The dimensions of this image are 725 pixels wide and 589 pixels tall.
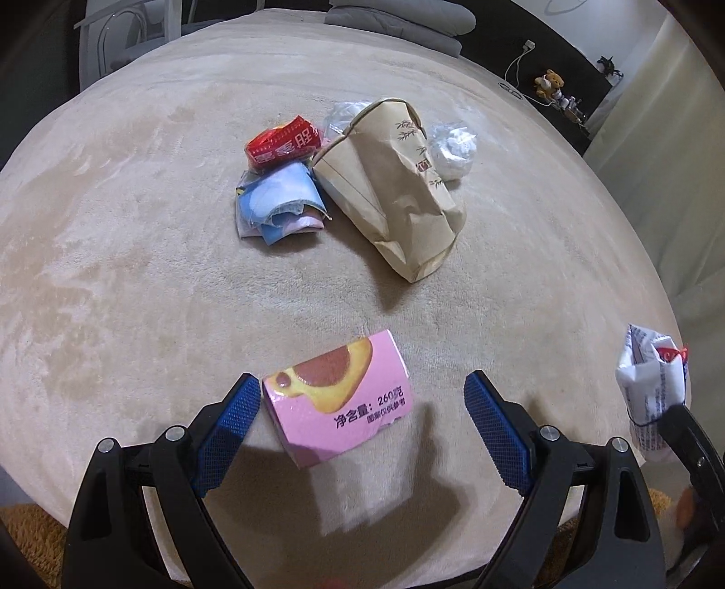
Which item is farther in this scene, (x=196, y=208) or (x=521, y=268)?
(x=521, y=268)

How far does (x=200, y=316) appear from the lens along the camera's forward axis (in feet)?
0.399

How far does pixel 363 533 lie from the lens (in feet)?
0.332

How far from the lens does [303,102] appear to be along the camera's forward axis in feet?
0.678

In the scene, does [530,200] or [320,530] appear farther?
[530,200]

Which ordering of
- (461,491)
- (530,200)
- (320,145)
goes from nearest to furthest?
(461,491) → (320,145) → (530,200)

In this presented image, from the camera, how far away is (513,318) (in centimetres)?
16.7

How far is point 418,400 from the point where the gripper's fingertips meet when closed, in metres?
0.033

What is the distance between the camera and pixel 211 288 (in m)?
0.129

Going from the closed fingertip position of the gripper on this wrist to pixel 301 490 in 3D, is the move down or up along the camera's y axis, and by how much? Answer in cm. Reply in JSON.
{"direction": "down", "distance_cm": 5.0}

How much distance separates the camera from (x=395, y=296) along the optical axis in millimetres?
154

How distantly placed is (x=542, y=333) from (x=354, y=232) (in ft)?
0.488

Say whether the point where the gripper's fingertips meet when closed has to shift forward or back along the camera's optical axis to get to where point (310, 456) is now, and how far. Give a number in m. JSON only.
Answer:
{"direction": "back", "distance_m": 0.035}

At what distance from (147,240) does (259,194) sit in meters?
0.075

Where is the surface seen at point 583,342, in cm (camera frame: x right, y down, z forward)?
(19.5, 3.5, 19.1)

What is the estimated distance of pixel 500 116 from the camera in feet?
1.307

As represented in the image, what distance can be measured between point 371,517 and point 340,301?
112mm

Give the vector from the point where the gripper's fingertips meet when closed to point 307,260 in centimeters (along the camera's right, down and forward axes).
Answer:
(-3.0, -5.7, 1.7)

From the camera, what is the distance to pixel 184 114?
0.168m

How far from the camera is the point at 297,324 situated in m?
0.136

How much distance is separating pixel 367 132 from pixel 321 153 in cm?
2.9

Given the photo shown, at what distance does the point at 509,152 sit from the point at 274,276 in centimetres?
35.3

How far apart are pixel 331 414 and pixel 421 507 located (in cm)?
7.6

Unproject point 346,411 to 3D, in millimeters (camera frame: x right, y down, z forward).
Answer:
(-7, 43, 105)

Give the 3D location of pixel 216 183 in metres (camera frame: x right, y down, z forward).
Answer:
(-0.097, -0.078, 0.153)

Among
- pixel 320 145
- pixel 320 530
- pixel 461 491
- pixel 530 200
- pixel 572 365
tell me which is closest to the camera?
pixel 320 530

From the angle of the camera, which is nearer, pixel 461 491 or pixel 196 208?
pixel 461 491
